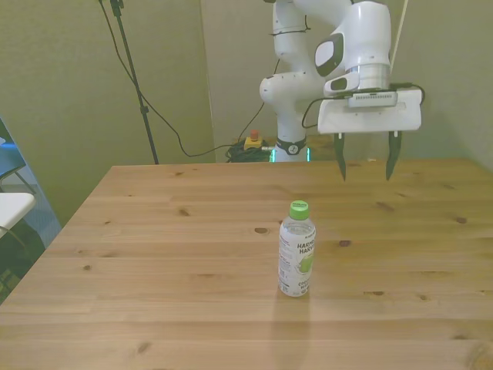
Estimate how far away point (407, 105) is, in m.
0.59
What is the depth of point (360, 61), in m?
0.58
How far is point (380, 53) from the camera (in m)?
0.58
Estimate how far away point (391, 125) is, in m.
0.60
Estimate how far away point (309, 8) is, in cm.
77.9
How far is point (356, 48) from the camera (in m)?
0.58
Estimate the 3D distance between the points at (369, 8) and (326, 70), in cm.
14.1
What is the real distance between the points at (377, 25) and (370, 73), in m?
0.09
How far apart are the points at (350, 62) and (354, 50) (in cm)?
2.3
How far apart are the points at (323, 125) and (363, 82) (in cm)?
11.0
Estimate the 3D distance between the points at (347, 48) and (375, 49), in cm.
5.6
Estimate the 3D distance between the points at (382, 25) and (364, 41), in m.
0.04
